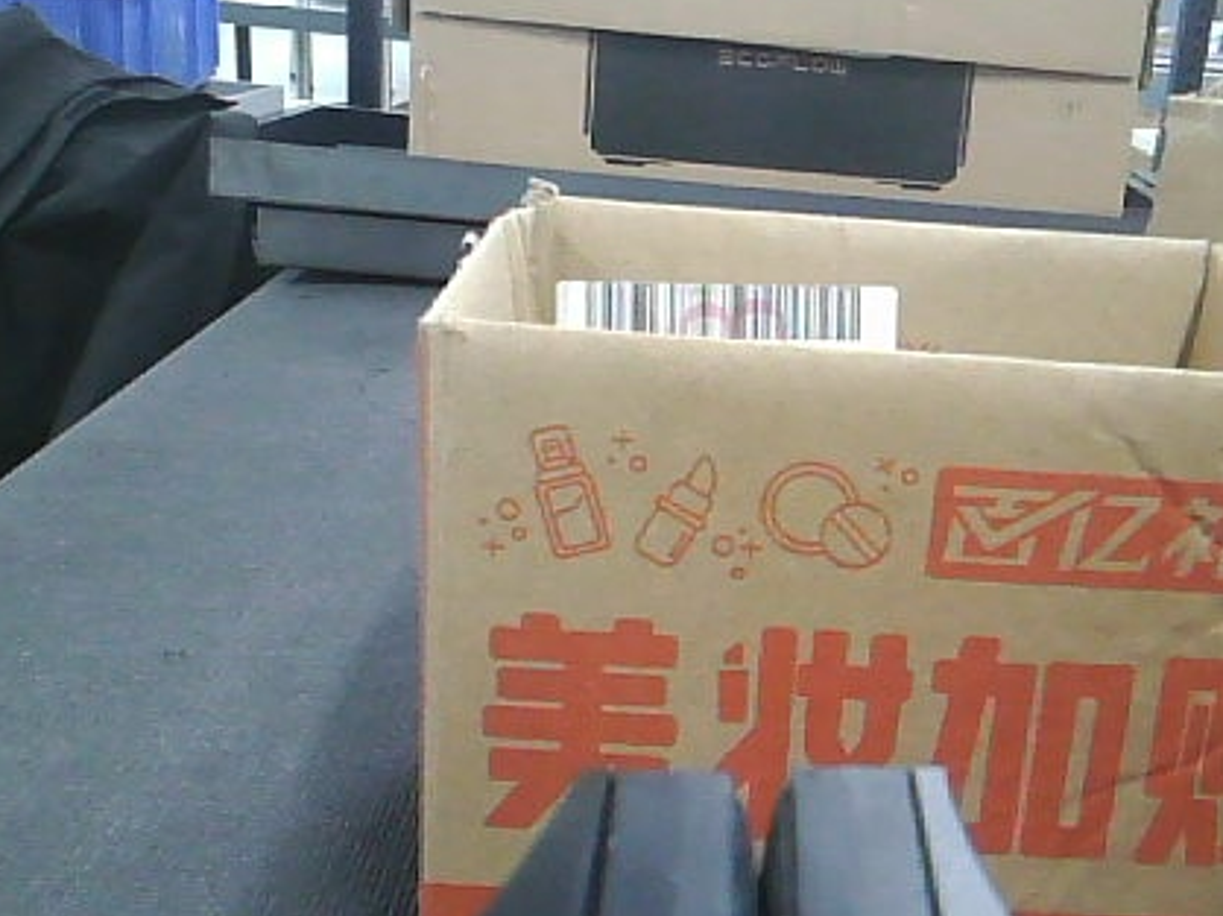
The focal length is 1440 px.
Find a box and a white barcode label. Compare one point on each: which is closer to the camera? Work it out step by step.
Box: pixel (1095, 548), depth ≈ 27.0 cm
White barcode label: pixel (855, 314), depth ≈ 40.0 cm
Depths: 27.0 < 40.0
Closer: box
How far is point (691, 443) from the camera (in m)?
0.261
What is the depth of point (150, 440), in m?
0.637
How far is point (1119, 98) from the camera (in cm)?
92.3
